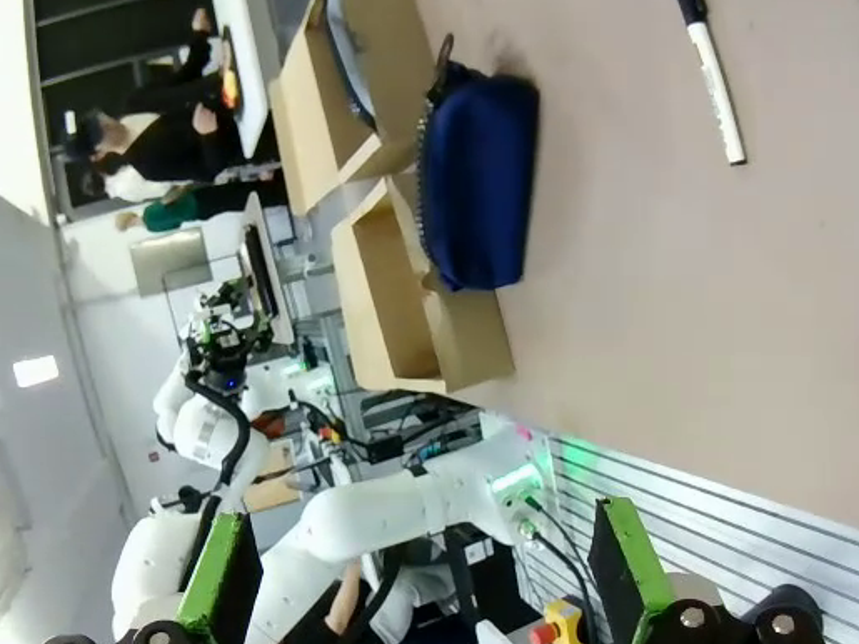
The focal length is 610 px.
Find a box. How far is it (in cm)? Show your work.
Location: (462, 347)
Edge pixels: (387, 180), (440, 392)
Span in pixels = √((440 − 387)² + (392 − 180)²) = 219 px
Physical span ≈ 24.1 cm
Distance from the camera = focal length × physical span / span in pixels = 610 × 24.1 / 219 = 67.1 cm
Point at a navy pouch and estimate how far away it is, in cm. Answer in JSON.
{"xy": [477, 137], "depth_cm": 48.9}
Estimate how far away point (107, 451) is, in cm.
522.9
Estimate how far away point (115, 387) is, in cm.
524.8
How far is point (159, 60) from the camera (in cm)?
524.3
